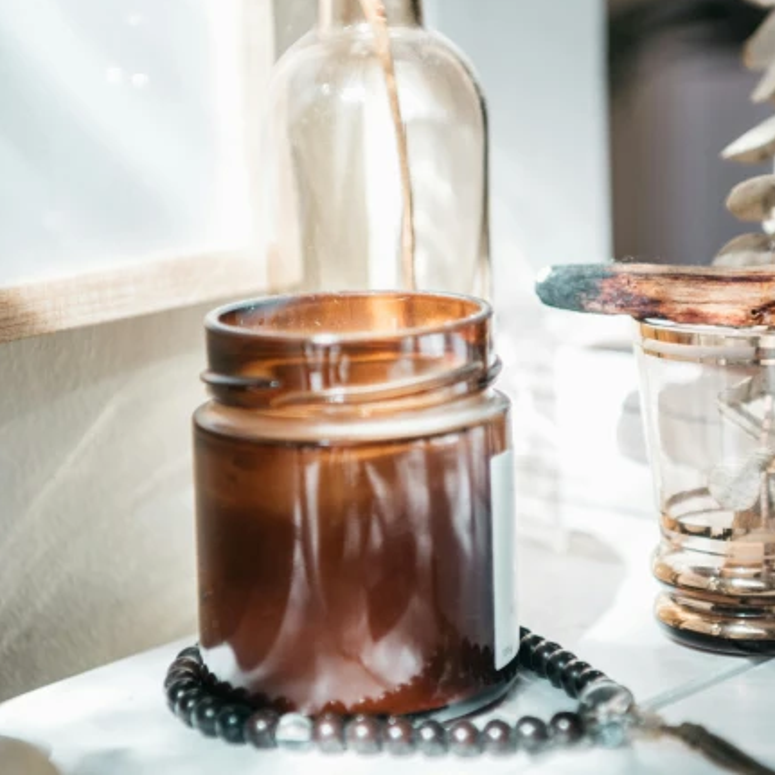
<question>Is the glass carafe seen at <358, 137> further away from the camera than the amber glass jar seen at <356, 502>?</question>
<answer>Yes.</answer>
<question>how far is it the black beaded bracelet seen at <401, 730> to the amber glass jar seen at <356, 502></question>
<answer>5.6 cm.</answer>
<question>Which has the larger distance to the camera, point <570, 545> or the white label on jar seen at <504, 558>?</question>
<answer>Point <570, 545>.</answer>
